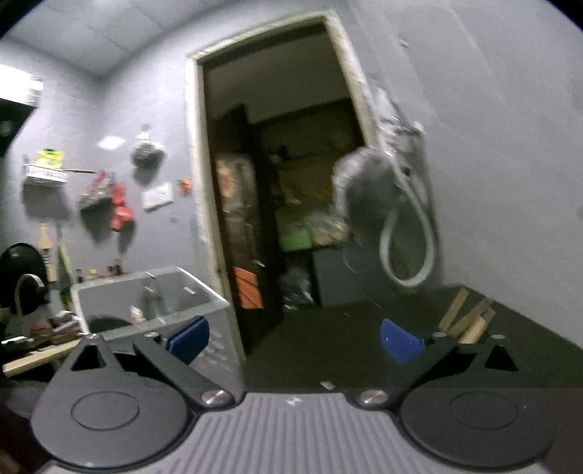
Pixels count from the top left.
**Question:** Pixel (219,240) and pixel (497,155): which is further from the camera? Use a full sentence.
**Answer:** Between pixel (219,240) and pixel (497,155), the one lying at greater depth is pixel (219,240).

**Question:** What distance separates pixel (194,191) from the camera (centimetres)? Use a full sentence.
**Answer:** The z-distance from the camera to pixel (194,191) is 107.9 centimeters.

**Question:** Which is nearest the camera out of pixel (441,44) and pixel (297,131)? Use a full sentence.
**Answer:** Of pixel (297,131) and pixel (441,44), the one nearer the lens is pixel (441,44).

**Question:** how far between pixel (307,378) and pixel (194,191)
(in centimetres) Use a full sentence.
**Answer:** Measured in 3D, the distance from pixel (307,378) to pixel (194,191) is 96.6 centimeters.

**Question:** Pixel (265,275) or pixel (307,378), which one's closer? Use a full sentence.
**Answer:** Of pixel (265,275) and pixel (307,378), the one nearer the lens is pixel (307,378).

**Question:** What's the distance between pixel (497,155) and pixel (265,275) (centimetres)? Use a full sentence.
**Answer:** In the real scene, pixel (497,155) and pixel (265,275) are separated by 162.6 centimeters, point to point.

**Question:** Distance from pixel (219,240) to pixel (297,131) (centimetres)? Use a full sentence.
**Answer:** The real-world distance between pixel (297,131) and pixel (219,240) is approximately 156.3 centimeters.

